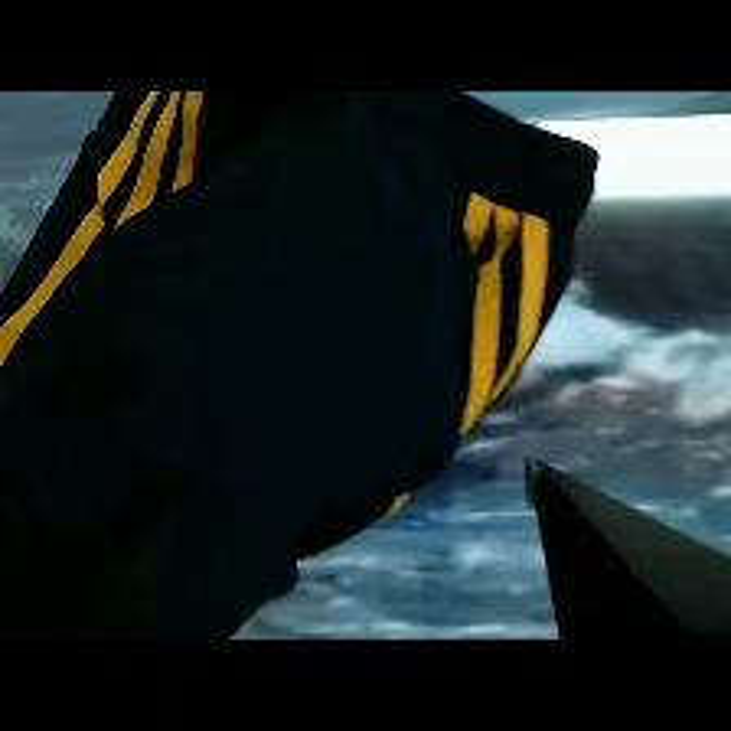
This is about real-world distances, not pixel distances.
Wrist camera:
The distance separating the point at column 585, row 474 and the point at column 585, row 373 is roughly 1.8 in.
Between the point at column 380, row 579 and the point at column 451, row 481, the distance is 2.2 in.
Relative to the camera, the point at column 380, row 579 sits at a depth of 14.0 in.
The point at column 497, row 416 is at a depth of 13.8 in.
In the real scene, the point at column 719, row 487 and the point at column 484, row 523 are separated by 4.0 in, point to point.
